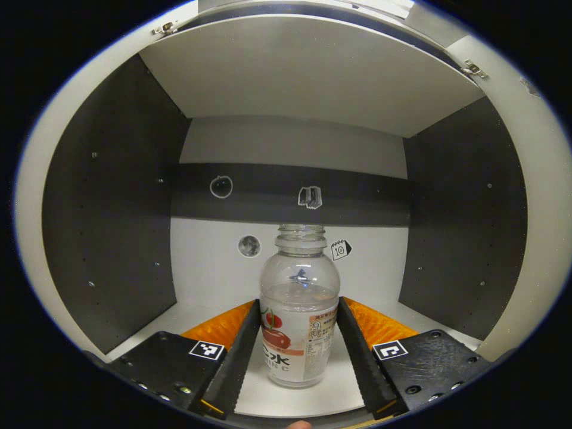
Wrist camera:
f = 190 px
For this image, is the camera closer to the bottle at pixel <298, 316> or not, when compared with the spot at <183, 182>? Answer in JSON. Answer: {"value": true}
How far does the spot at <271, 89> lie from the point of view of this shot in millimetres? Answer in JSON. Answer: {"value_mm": 233}
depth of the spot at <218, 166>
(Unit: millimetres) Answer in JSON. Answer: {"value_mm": 311}
